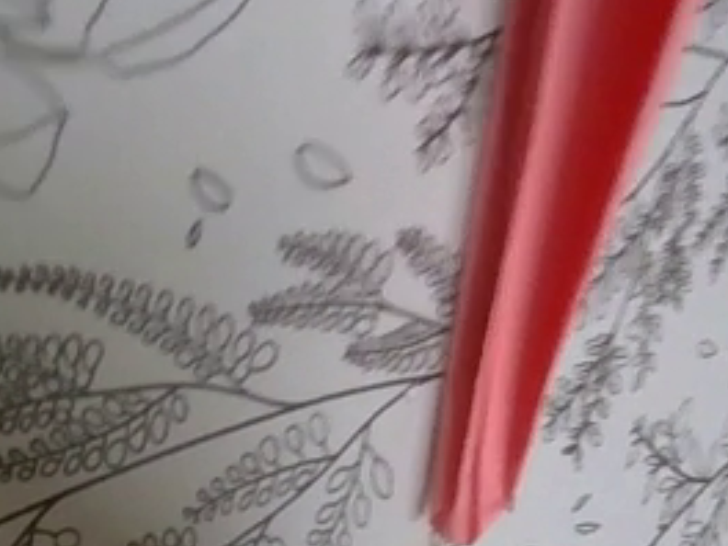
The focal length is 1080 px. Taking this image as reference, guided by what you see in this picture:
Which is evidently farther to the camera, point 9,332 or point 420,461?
point 420,461

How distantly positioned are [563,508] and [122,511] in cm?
7.0

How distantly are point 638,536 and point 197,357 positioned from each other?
88 millimetres

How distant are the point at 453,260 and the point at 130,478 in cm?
4.4

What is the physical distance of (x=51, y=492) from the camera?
8.2 centimetres

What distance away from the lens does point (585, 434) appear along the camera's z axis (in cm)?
14.0

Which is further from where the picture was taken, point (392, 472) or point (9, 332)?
point (392, 472)

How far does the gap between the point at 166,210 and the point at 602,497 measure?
0.083 metres

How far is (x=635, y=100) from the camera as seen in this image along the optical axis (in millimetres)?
124

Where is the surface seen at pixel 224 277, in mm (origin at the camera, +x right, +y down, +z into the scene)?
(-12, 0, 93)

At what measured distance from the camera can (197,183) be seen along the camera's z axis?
90 millimetres

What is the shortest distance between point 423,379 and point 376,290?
1.3 cm

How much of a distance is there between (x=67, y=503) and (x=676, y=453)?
105 millimetres

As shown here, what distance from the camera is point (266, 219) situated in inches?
3.77

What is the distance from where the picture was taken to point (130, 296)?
0.086 meters

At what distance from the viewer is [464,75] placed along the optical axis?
0.115 metres

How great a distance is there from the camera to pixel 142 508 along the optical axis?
3.48 inches

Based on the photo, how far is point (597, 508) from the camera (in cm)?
14.4

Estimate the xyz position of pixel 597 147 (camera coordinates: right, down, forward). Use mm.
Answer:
(26, -14, 122)

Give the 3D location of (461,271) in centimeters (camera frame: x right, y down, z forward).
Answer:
(1.1, 0.0, 11.7)

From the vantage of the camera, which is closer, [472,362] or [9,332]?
[9,332]
